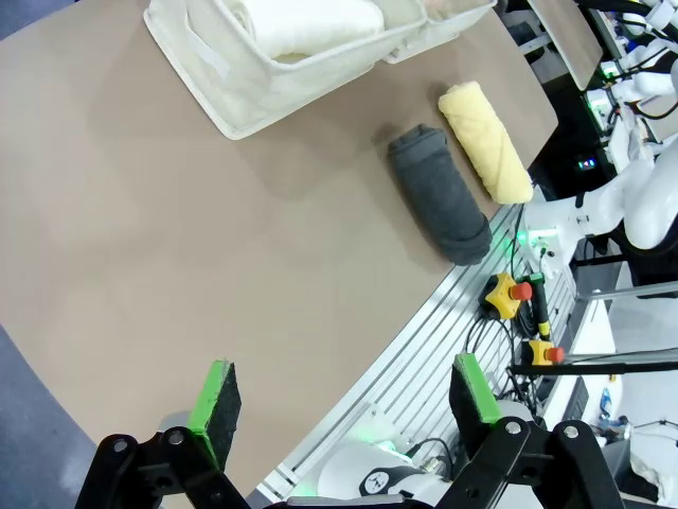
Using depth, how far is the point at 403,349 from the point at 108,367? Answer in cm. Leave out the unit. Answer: 50.4
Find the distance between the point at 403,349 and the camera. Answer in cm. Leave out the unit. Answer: 68.2
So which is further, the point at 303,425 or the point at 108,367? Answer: point at 303,425
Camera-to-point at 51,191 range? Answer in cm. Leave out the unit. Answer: 30.0
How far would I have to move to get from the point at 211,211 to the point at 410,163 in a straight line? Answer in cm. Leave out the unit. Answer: 26.0
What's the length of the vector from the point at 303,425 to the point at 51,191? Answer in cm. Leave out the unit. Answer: 36.8
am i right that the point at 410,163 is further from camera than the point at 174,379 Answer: yes
